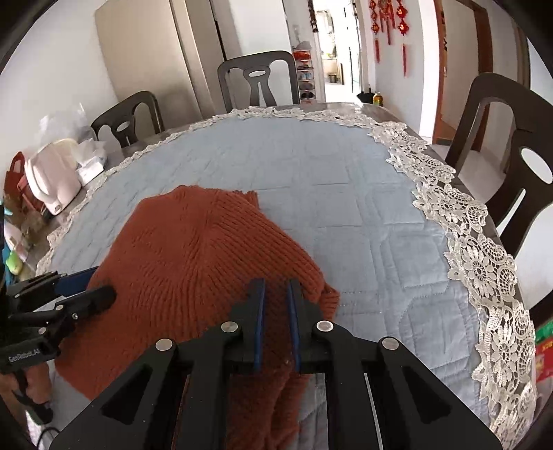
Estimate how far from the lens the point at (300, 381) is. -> From where the picture was taken, the point at (300, 381) is about 0.092 m away.
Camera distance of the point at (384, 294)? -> Measured from the camera, the point at (384, 294) is 0.127 m away.
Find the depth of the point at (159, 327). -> Measured from the camera, the point at (159, 327) is 0.105 m away.
